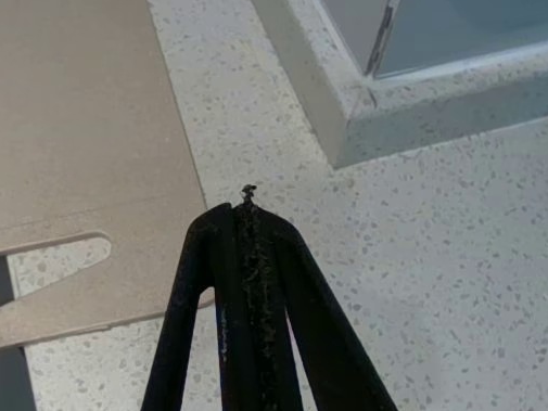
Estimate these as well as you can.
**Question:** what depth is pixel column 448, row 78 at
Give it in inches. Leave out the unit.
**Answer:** 13.3

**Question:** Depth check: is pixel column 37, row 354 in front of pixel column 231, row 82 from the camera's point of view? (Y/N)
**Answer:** Y.

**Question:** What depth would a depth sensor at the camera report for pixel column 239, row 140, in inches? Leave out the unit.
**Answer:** 14.0

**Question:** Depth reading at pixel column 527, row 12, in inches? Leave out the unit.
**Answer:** 12.9

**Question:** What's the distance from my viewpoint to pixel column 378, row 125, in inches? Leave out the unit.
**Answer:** 13.2

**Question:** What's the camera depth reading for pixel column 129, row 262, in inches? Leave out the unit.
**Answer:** 12.3

